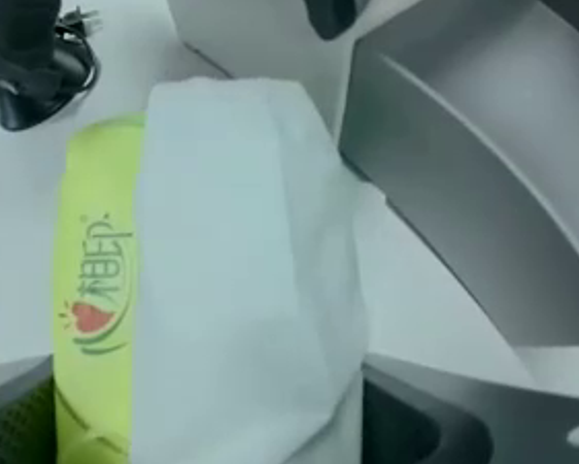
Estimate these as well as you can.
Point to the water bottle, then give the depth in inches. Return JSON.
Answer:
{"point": null, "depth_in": null}
Locate the tissue pack with one point. Return JSON.
Answer:
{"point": [229, 297]}
